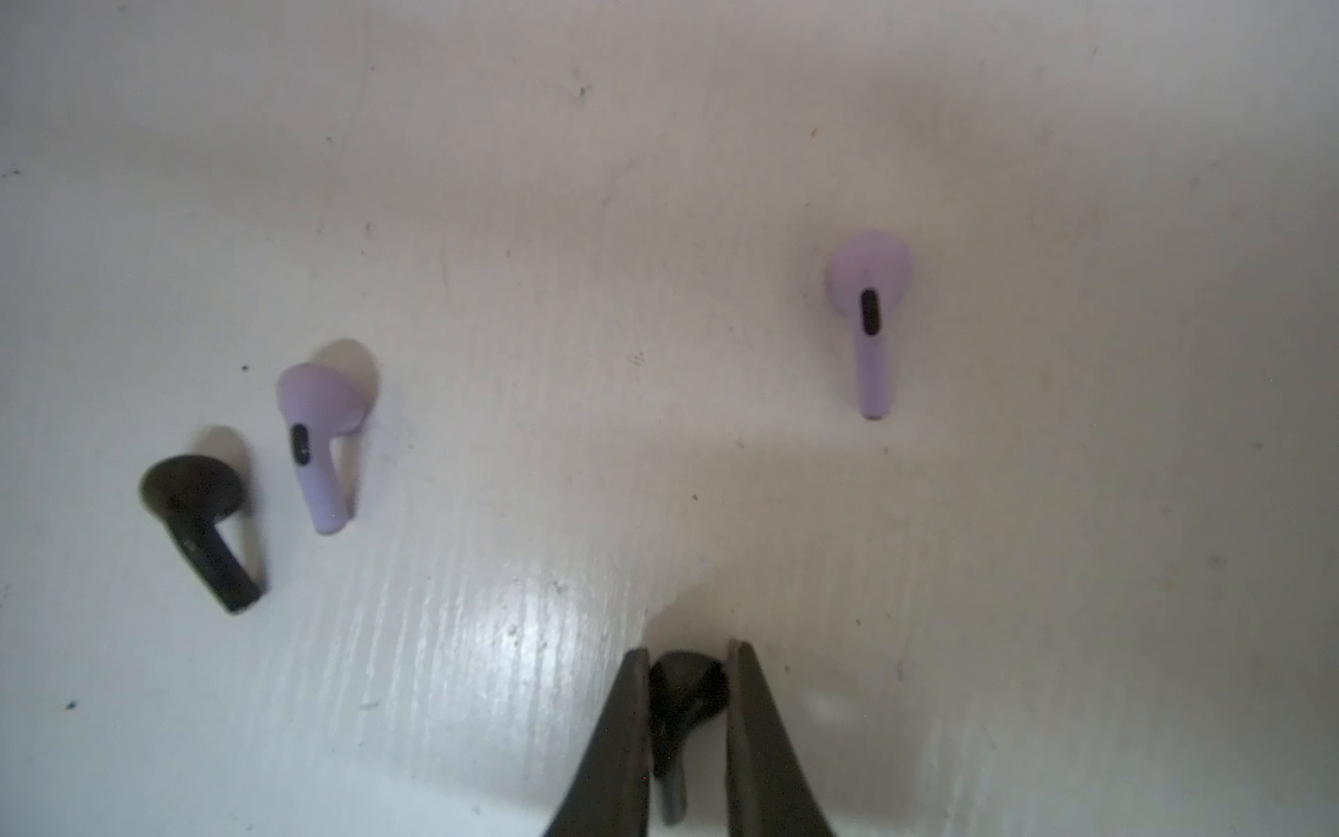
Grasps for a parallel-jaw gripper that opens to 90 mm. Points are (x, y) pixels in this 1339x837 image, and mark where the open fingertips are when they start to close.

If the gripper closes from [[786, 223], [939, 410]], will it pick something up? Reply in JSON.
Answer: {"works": true}

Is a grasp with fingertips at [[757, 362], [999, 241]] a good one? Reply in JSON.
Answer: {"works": true}

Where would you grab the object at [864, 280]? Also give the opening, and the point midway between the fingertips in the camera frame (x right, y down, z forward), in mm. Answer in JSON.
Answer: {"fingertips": [[787, 319], [949, 296]], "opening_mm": 32, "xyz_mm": [36, -18, 93]}

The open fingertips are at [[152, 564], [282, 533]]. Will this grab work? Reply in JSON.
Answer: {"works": true}

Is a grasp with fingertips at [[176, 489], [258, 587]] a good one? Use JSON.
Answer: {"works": false, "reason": "too_narrow"}

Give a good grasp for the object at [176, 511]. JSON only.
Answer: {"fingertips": [[138, 553], [292, 518]]}

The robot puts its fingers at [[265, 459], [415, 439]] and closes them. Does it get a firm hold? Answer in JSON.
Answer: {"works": true}

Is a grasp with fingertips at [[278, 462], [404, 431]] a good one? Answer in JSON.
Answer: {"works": true}

